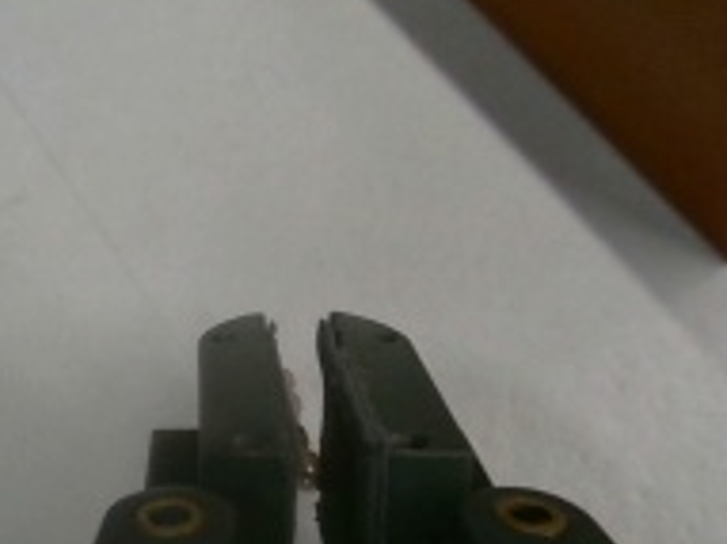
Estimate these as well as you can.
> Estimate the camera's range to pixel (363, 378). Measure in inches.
3.5 inches
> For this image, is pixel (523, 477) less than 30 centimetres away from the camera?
yep
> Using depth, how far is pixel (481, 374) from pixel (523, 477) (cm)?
1.7 centimetres
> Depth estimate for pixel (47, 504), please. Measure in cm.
12.2 centimetres
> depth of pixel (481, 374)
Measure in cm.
13.8 centimetres
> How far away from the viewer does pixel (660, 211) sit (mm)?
151 millimetres
